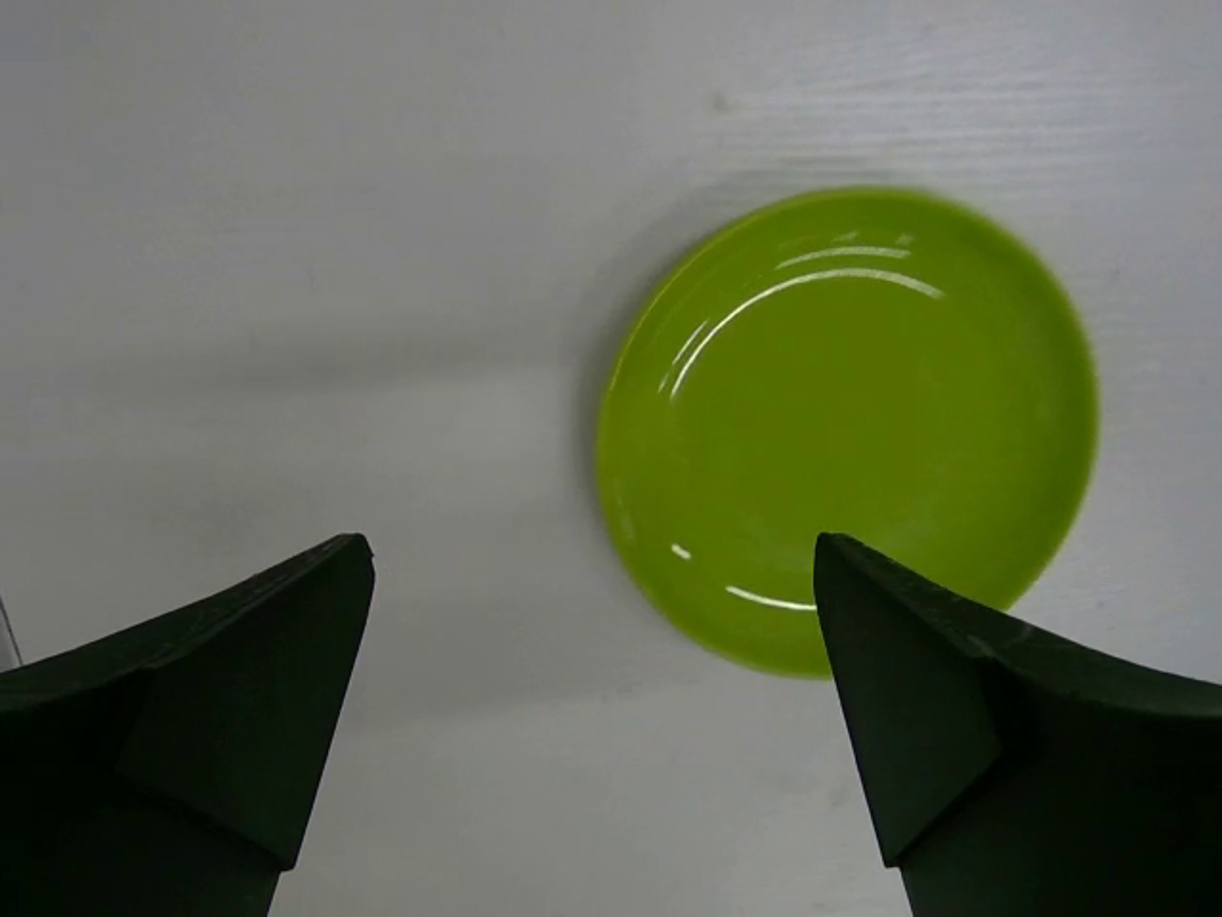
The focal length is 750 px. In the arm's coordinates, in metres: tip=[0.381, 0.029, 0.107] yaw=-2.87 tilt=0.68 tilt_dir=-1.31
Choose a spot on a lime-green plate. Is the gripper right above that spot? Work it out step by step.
Lime-green plate: pixel (860, 363)
Spot straight below the gripper: (594, 466)
Gap right in the image ~ 0.080 m
Gap up in the image ~ 0.031 m
Image right, in the arm's axes = (cos(yaw), sin(yaw)) = (cos(-2.87), sin(-2.87)) = (-0.963, -0.268)
Image up, in the arm's axes = (-sin(yaw), cos(yaw)) = (0.268, -0.963)
Move = gap right * image right + gap up * image up = 0.080 * (-0.963, -0.268) + 0.031 * (0.268, -0.963) = (-0.069, -0.051) m
New position = tip + move = (0.381, 0.029) + (-0.069, -0.051) = (0.312, -0.022) m
Length of the move = sqrt((-0.069)**2 + (-0.051)**2) = 0.086 m
Lined up (within 0.02 m)? 0.086 >= 0.02, so no
